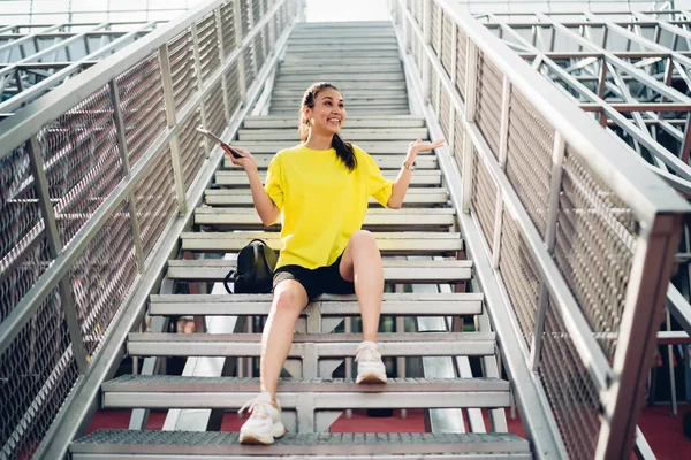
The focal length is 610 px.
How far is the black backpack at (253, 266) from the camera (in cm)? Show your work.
Endpoints: (254, 238), (254, 293)
Real span ≈ 23.3 cm
Apparent span = 293 − 238 = 55 px
Depth = focal length × real span / apparent span = 610 × 23.3 / 55 = 258.4 cm
